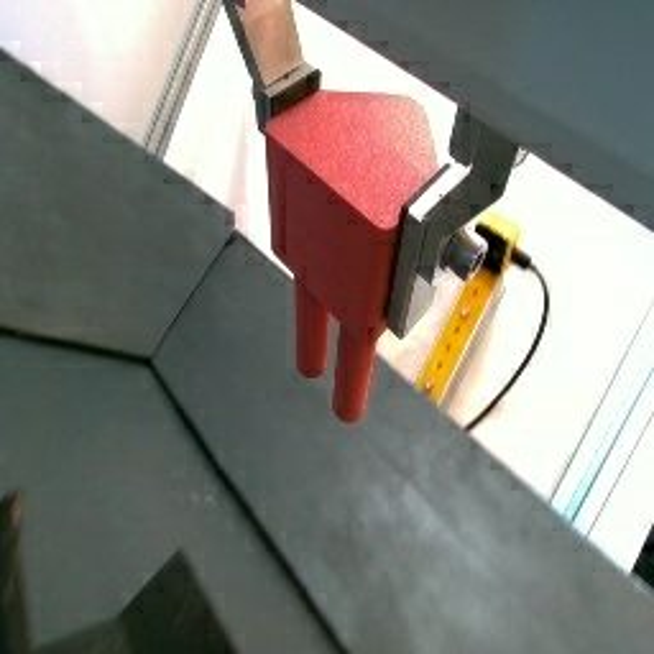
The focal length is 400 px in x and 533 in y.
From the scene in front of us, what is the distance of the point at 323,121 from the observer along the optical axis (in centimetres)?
13.1

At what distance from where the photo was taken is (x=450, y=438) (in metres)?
0.405

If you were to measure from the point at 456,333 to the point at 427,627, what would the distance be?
0.262 metres

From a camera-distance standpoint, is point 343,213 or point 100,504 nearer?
point 343,213

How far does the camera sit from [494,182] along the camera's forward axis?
0.093 meters

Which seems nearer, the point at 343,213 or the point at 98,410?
the point at 343,213

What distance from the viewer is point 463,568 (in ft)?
1.084

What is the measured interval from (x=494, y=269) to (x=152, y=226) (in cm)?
41.7

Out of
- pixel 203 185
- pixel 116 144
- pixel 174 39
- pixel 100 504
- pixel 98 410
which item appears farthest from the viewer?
pixel 174 39

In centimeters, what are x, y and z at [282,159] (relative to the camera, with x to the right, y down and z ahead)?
(-1.2, -4.0, 12.6)

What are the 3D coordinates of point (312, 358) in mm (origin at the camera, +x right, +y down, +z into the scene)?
(-3, 10, 188)

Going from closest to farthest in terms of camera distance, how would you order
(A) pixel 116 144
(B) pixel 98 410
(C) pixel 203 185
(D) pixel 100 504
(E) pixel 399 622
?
(D) pixel 100 504 → (E) pixel 399 622 → (B) pixel 98 410 → (A) pixel 116 144 → (C) pixel 203 185

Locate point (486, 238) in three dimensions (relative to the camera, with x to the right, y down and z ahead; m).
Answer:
(0.190, -0.077, 0.453)

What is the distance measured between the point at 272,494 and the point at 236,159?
0.559 m

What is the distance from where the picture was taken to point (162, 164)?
1.731ft

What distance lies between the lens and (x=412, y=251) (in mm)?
109

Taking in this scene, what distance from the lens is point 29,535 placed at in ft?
0.757

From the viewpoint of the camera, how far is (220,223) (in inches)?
24.01

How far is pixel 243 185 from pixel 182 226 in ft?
0.773

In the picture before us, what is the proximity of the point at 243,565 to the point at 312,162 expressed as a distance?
27.4 cm

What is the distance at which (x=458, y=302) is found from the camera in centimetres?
49.1

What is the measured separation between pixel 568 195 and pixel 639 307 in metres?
0.128

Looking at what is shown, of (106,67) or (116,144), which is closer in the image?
(116,144)
